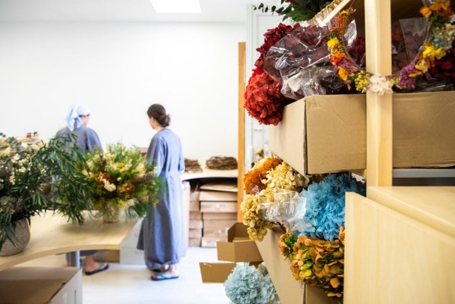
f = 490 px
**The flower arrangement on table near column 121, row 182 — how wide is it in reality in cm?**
About 53 centimeters.

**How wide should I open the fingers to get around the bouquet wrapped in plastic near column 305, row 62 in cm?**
About 28 centimeters.

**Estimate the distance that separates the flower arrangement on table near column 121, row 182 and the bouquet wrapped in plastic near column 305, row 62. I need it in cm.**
About 166 centimeters.

